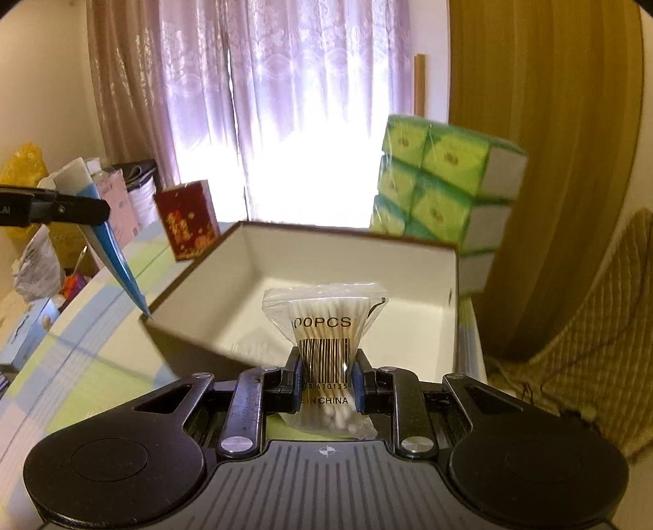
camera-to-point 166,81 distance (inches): 47.7
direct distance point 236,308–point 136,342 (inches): 7.1
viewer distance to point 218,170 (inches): 58.3
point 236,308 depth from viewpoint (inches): 18.6
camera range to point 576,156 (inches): 18.3
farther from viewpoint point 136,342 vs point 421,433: point 136,342
